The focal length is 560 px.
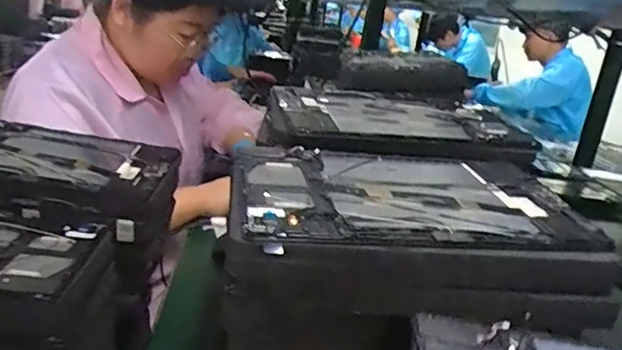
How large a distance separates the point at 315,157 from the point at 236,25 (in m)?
1.665

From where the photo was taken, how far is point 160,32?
0.862m

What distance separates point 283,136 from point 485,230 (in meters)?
0.200

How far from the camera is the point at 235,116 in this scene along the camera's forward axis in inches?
48.91

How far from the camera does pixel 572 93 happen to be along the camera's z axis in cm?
249.0

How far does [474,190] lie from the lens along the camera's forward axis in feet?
1.418

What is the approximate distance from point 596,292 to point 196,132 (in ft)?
2.863

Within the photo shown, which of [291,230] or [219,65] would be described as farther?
[219,65]

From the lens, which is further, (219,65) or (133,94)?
(219,65)

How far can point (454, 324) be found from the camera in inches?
12.71

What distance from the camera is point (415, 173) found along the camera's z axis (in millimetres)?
462

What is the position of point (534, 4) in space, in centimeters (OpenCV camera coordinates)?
(67.9, -52.0, 169.6)

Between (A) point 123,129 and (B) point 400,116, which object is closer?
(B) point 400,116

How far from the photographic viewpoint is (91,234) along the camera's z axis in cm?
48.6

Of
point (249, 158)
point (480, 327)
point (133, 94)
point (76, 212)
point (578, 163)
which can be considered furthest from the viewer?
point (578, 163)

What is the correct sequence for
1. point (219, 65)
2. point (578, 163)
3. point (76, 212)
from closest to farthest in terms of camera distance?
point (76, 212)
point (578, 163)
point (219, 65)

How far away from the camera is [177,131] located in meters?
0.992

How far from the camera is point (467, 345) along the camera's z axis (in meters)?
0.308

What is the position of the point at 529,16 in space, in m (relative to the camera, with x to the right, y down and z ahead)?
(0.688, -0.498, 1.755)

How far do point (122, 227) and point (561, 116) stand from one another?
2428 mm

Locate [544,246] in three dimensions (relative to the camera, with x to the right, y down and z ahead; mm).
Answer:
(148, 45, 353)

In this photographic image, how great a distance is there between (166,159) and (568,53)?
2340 mm

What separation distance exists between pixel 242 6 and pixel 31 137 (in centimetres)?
144.6
